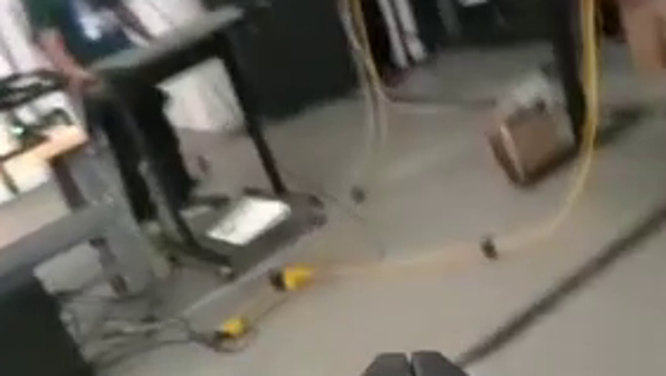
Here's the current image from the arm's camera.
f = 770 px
I'm trying to figure out how much farther back the point at (178, 173) is than the point at (603, 374). Any idea?
1.73 m
I'm trying to figure out how much farther back the point at (312, 119) is than the point at (664, 157). Any idea?
2.31 m
I'm trying to figure out how much farther back the point at (213, 107) is than the point at (31, 251). Any idea?
1.76 m
Let me know the depth of the point at (22, 270).
2.80 m
Tell me the distance between the point at (312, 119) and the point at (22, 270).
2.84 m
